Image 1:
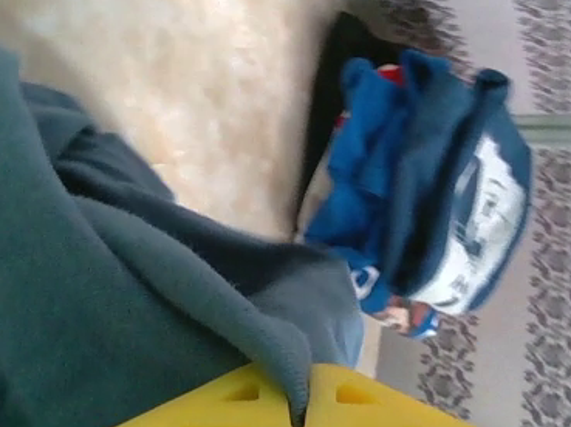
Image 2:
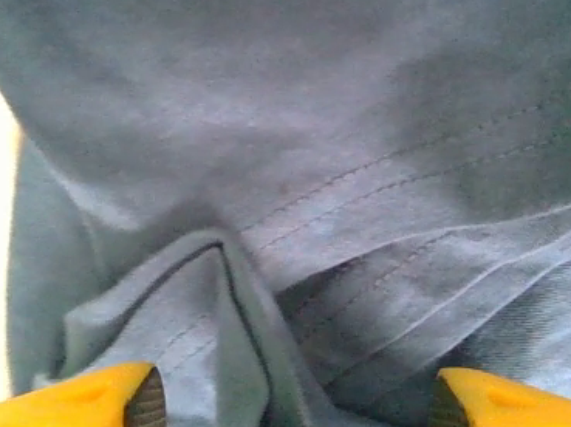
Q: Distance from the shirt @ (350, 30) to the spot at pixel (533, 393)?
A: 0.068 m
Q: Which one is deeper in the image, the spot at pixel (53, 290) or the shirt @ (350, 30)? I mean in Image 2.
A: the spot at pixel (53, 290)
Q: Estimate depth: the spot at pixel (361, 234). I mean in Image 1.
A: 0.497 m
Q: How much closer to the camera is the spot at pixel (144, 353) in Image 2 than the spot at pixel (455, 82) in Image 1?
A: 0.340 m
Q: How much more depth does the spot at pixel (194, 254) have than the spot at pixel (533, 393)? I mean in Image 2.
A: 0.040 m
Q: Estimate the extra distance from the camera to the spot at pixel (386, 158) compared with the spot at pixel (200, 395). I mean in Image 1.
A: 0.408 m
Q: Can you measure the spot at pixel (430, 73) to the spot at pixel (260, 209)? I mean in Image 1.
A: 0.176 m
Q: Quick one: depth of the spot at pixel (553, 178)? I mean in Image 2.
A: 0.100 m
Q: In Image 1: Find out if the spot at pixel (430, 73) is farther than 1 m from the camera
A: no
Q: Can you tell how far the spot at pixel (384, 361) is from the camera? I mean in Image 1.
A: 0.851 m
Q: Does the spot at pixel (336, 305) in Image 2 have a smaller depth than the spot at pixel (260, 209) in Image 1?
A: yes
